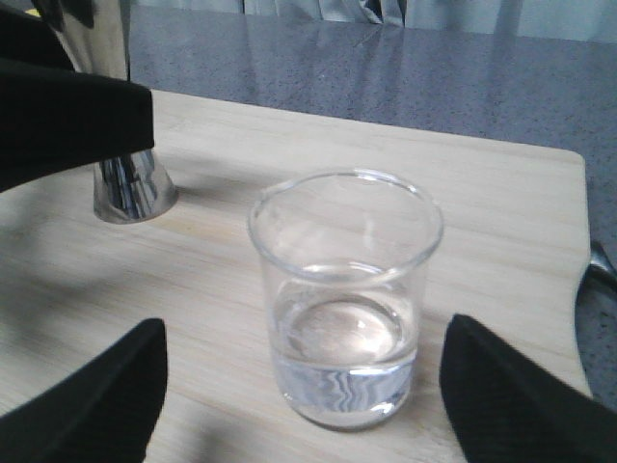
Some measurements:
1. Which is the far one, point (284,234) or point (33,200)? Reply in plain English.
Point (33,200) is further away.
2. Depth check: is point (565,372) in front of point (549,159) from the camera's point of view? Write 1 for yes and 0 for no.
1
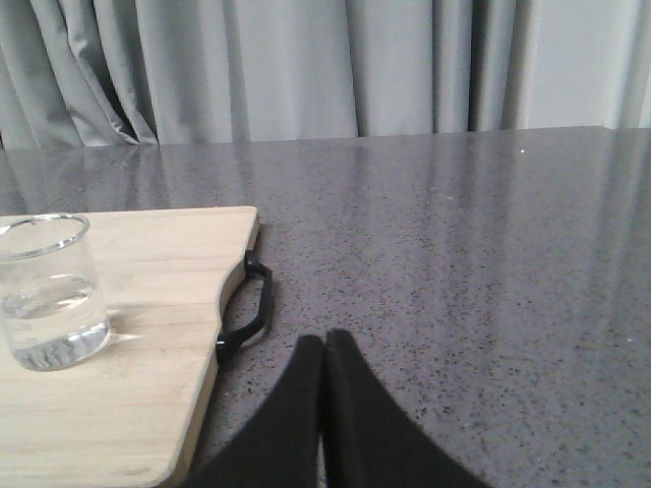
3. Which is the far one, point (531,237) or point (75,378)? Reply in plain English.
Point (531,237) is further away.
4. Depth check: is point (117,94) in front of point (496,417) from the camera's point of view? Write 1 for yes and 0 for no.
0
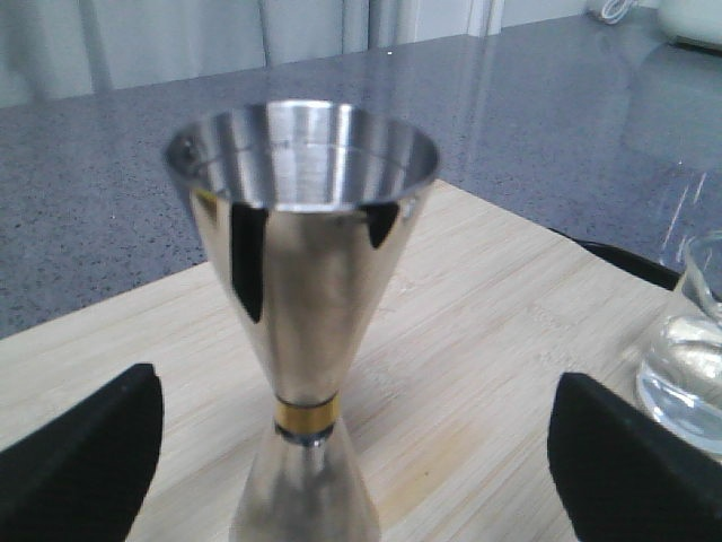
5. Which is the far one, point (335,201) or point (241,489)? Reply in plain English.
Point (241,489) is further away.
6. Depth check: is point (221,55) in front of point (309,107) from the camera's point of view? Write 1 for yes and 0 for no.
0
